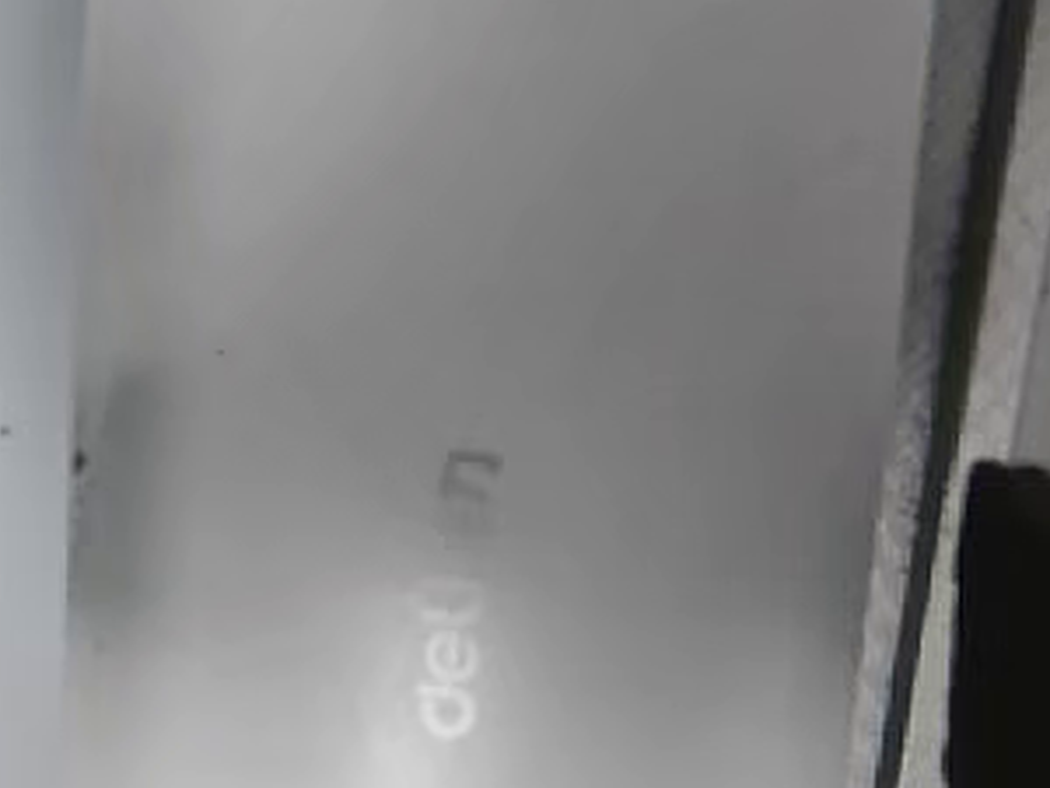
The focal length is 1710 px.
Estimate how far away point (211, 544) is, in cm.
14.0
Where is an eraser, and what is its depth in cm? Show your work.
Position in the image: (502, 401)
Endpoints: (83, 398), (887, 420)
Size in pixels = √((887 − 83)² + (420 − 398)²) = 804 px
Real size ≈ 6.4 cm
Distance from the camera = focal length × real size / size in pixels = 1710 × 6.4 / 804 = 13.6 cm
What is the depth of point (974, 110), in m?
0.15
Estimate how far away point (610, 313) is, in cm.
13.7
